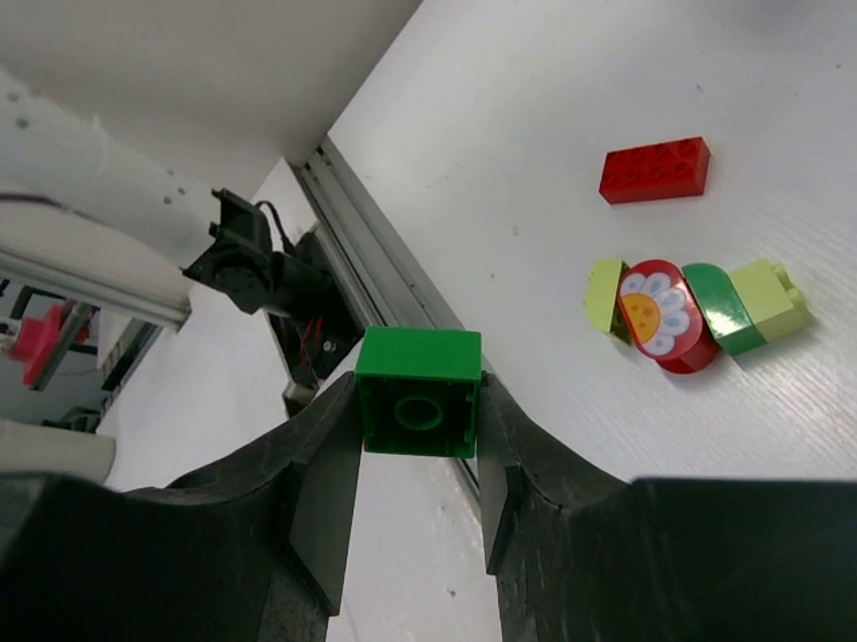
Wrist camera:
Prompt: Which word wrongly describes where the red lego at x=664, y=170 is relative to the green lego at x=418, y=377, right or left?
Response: left

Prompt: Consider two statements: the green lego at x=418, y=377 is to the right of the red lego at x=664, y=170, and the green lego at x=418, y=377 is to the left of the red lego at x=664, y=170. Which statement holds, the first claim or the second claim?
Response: the second claim

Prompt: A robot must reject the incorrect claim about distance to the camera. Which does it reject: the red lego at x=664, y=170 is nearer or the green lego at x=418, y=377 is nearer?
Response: the red lego is nearer

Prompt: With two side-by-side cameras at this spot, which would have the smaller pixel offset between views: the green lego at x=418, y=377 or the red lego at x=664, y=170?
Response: the red lego

